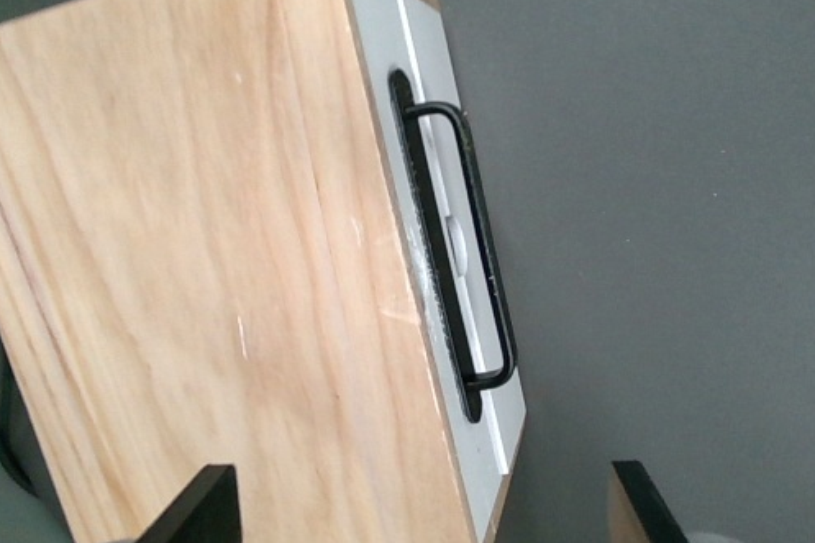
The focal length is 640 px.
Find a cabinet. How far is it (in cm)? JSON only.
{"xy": [184, 291], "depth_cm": 34.1}
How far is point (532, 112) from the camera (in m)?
0.492
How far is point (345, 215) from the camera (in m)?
0.312
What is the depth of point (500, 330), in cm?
35.9
